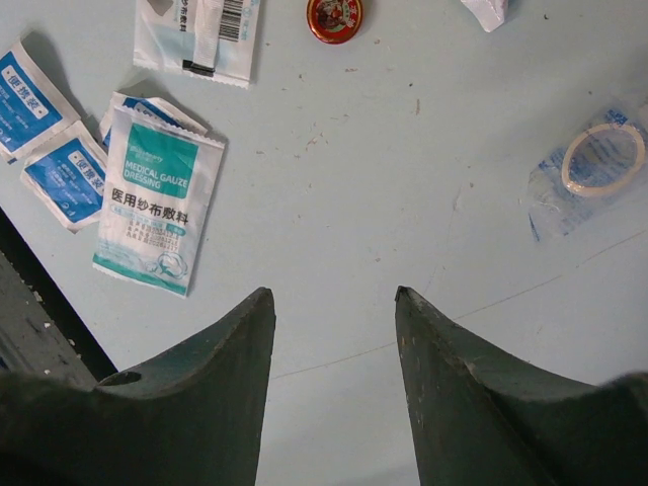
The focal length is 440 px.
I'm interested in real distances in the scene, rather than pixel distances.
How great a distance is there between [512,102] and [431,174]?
5.1 cm

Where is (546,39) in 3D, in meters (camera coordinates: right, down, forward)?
(0.102, -0.094, 0.197)

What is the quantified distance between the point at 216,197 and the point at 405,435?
19.8 centimetres

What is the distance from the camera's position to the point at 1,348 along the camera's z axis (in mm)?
297

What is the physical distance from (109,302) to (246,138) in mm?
140

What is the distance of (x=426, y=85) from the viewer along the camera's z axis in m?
0.210

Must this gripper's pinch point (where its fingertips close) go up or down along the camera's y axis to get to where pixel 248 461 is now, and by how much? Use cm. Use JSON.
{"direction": "down", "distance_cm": 3.5}

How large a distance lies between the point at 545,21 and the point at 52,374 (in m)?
0.361

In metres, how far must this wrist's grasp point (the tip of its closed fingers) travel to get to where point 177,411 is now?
0.093

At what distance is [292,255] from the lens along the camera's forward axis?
0.824ft

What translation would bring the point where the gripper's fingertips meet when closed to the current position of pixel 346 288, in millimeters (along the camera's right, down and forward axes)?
(10, 9, 105)

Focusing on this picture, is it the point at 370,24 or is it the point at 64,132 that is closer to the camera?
the point at 370,24

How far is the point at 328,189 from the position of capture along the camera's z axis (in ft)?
0.769

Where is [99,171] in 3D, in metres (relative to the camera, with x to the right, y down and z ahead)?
(-0.124, -0.039, 0.242)

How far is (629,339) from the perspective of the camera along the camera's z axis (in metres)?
0.246

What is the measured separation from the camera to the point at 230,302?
26.7 cm

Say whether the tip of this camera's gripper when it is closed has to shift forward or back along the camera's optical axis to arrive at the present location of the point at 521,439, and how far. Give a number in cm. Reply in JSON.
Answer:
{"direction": "back", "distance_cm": 9.7}

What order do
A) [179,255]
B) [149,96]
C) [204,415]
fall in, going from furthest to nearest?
[179,255], [149,96], [204,415]

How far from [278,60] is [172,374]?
17.8cm

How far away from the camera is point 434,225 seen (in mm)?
235

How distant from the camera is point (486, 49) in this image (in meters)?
0.201

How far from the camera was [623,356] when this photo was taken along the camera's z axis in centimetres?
25.1

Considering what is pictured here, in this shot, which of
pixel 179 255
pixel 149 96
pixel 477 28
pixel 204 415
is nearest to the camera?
pixel 204 415

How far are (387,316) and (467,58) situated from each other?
0.145 metres

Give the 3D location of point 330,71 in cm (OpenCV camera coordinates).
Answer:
(0.3, -8.4, 21.3)

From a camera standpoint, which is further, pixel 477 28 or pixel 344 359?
pixel 344 359
